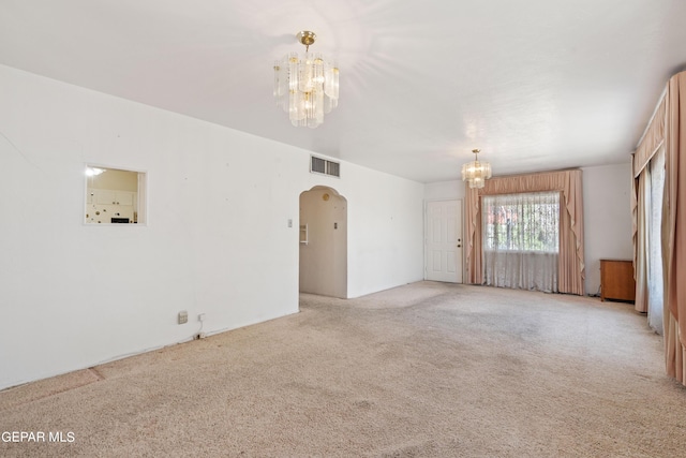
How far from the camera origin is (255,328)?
13.5ft

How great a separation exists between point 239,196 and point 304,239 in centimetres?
262

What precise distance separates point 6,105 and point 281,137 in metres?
2.62

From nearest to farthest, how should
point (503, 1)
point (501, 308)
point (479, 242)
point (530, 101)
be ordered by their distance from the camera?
point (503, 1) < point (530, 101) < point (501, 308) < point (479, 242)

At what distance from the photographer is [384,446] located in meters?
1.84

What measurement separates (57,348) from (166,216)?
4.74 ft

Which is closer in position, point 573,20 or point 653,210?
point 573,20

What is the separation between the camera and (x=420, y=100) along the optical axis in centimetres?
318

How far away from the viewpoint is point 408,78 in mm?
2740

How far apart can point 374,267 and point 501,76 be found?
4.46m

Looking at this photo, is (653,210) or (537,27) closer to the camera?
(537,27)

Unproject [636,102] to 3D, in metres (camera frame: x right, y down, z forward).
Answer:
(2.87, -1.24, 3.20)

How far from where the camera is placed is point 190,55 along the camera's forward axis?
2.40m

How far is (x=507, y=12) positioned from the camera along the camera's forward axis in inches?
75.5

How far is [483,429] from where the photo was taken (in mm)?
2008

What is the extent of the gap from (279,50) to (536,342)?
3825 millimetres

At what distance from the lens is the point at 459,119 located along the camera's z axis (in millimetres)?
3705

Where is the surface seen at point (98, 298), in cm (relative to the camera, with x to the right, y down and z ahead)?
(-223, 63, 297)

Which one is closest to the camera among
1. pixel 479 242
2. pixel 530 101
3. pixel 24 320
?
pixel 24 320

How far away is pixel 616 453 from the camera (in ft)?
5.90

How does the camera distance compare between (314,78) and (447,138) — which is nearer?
(314,78)

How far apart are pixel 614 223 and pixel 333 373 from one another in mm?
6152

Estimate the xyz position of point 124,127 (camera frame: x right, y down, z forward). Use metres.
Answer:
(-2.13, -0.99, 3.18)
